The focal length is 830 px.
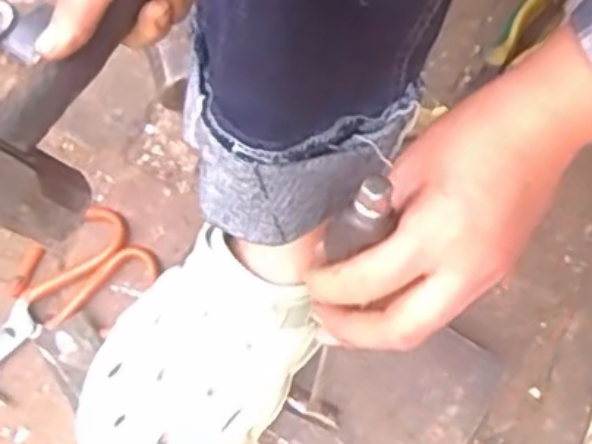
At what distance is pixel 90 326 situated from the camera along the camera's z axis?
60.3cm

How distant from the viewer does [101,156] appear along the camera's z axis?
0.67 m

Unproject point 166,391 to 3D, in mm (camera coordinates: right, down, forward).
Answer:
(-73, 96, 472)

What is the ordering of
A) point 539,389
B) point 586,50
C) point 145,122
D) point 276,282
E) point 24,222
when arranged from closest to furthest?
point 586,50 < point 24,222 < point 276,282 < point 539,389 < point 145,122

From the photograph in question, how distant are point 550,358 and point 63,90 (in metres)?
0.38

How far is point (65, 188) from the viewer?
0.42 meters

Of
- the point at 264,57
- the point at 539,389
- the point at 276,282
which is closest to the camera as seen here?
the point at 264,57

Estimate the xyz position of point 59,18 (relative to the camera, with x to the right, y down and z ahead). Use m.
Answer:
(-0.106, -0.091, 0.371)

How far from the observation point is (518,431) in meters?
0.57

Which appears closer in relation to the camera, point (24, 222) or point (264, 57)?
point (264, 57)

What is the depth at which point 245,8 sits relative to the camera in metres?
0.29

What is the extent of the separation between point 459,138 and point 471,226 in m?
0.04

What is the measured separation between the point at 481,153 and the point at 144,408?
244 mm

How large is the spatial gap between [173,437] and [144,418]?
0.02 m

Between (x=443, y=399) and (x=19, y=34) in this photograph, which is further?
(x=19, y=34)

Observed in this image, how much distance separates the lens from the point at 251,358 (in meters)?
0.47

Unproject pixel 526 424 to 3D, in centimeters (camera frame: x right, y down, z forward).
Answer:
(15.7, 13.8, 56.8)

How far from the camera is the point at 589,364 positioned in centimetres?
57.7

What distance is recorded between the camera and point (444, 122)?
37.0 centimetres

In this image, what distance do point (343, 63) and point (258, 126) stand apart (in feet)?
0.14

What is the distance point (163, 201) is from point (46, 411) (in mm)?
176

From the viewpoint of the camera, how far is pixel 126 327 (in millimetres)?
503

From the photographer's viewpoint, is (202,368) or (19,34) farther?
(19,34)
